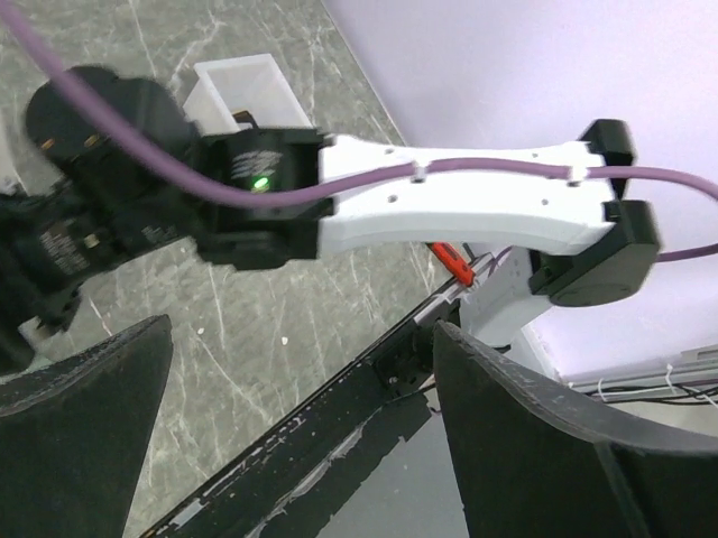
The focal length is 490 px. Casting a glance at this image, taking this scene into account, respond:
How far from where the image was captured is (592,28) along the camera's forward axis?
68.7 centimetres

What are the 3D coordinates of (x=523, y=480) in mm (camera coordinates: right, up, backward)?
(28, -37, -85)

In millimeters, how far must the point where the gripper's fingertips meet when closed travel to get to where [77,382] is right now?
70

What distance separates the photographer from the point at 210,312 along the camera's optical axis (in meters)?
0.53

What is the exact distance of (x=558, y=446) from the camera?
7.3 cm

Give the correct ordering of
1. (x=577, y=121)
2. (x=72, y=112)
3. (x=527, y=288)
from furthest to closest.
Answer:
(x=577, y=121) > (x=527, y=288) > (x=72, y=112)

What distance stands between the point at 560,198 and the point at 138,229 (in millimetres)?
255

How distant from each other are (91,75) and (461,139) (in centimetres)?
72.5

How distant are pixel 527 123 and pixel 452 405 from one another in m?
0.75

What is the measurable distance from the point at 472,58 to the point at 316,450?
2.118ft

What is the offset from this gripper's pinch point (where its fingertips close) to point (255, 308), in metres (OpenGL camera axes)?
(-0.107, -0.029, -0.426)

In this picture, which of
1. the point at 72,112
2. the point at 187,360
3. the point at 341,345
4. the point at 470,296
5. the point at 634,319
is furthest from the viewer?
the point at 634,319

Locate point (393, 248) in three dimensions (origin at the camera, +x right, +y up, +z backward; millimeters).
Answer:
(52, 32, -765)

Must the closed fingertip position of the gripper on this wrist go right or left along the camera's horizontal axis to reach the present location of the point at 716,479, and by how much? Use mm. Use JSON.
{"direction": "right", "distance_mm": 52}

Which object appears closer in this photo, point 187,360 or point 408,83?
point 187,360

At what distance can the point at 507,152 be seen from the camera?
315 millimetres

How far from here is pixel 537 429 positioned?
0.08 metres

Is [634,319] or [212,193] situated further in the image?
[634,319]

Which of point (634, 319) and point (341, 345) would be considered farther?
point (634, 319)

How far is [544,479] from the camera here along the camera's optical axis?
0.08 metres

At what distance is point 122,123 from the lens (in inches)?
8.32

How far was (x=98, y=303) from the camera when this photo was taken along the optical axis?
0.46 meters

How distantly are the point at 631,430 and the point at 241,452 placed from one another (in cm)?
50.0

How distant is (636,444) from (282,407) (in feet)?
1.73

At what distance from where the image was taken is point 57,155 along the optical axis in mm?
210

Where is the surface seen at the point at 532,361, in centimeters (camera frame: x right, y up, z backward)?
(31.1, -16.7, -89.9)

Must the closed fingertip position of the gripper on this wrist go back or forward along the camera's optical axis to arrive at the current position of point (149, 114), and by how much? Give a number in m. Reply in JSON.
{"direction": "forward", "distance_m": 0.071}
